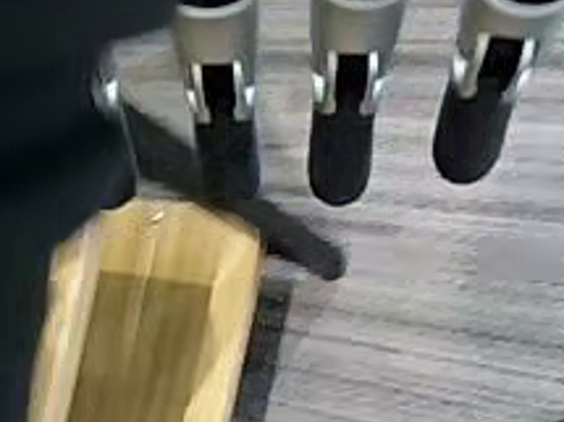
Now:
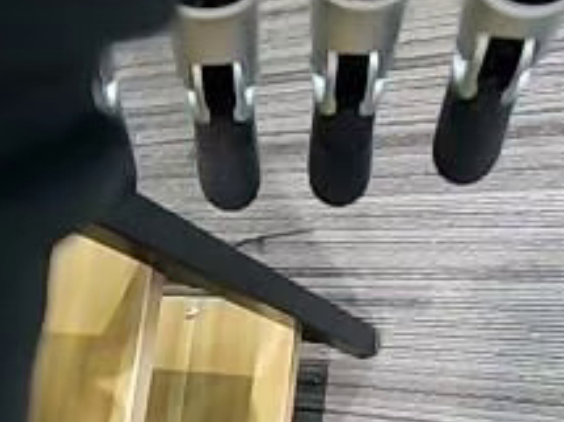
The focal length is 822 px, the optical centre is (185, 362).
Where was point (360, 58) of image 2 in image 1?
on the gripper
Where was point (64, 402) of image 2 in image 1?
hidden
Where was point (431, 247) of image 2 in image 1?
[406, 174]
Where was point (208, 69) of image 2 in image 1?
on the gripper
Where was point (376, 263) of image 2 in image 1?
hidden
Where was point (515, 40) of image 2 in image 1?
on the gripper
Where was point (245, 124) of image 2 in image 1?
on the gripper
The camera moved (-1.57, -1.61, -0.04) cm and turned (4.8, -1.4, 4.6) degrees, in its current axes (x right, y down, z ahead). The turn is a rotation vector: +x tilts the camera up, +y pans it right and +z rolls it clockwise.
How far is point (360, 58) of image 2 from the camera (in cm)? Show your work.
Match in image 1: it moves with the camera, so can't triangulate
Depth by eye ≈ 14.9 cm
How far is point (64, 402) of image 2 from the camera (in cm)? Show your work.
Match in image 1: hidden, so can't triangulate
Depth by eye ≈ 42.6 cm
